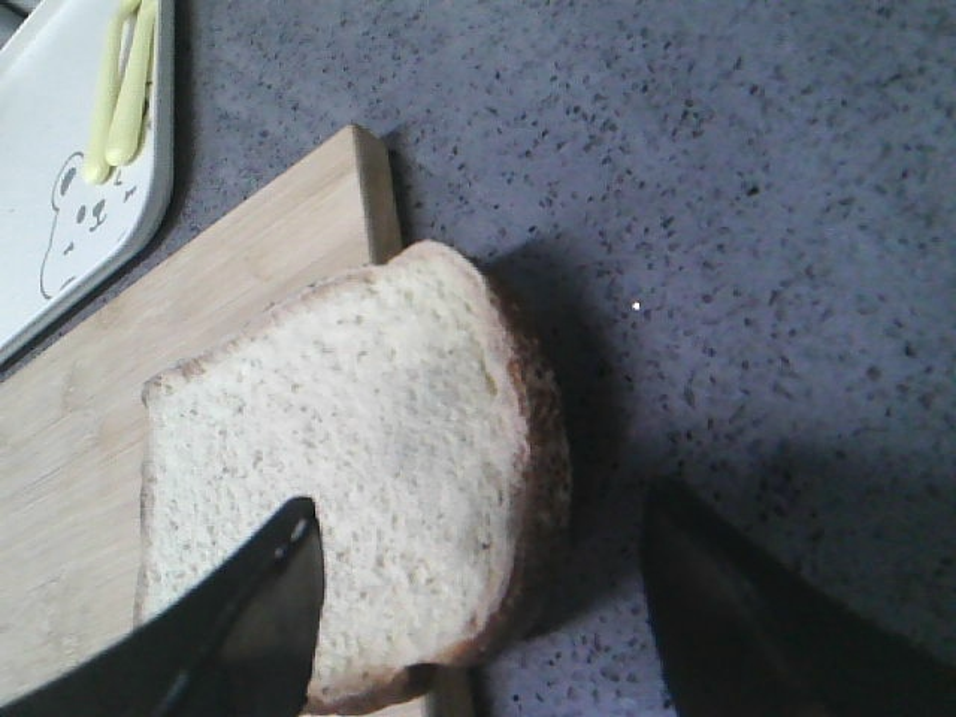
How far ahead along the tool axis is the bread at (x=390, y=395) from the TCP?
6.0 centimeters
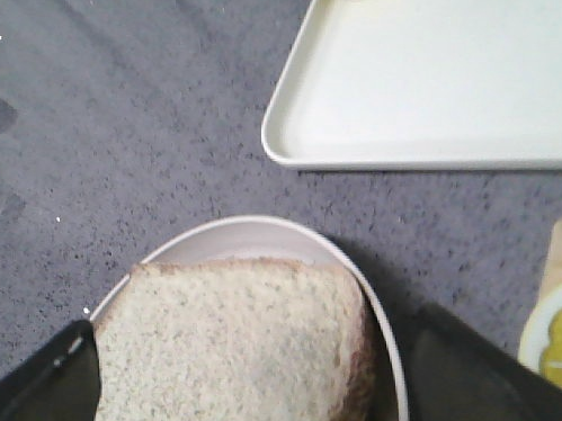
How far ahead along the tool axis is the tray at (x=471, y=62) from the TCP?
17.8 centimeters
